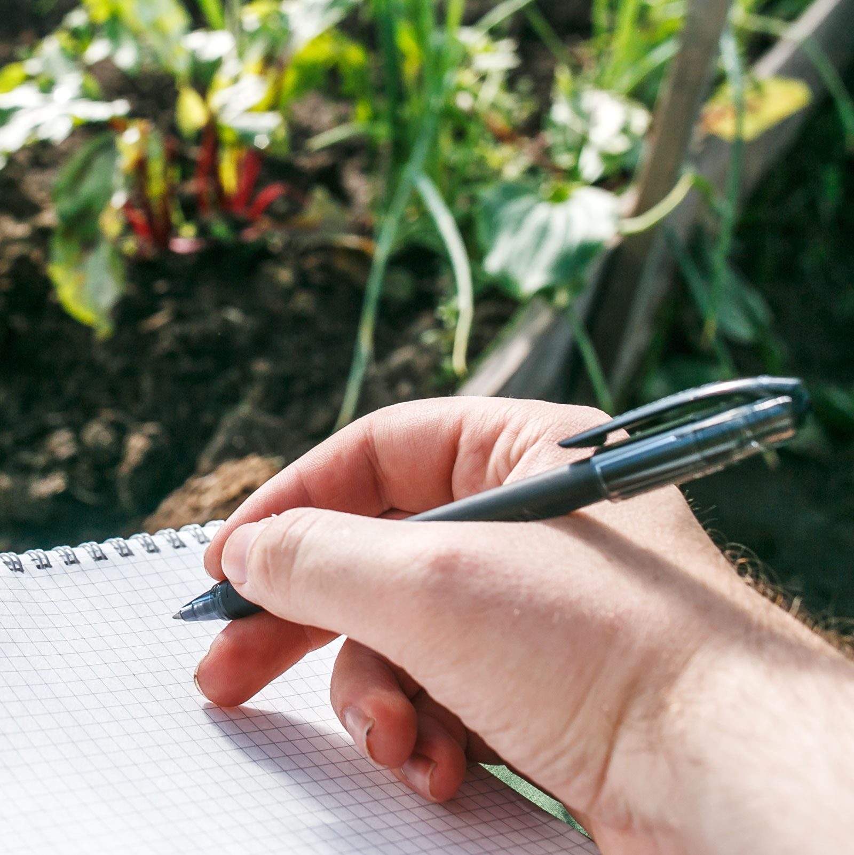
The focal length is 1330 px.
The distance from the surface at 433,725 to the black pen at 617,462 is 3.3 inches.
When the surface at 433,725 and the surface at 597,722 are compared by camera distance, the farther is the surface at 433,725.
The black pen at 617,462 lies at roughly 10.6 inches from the camera.
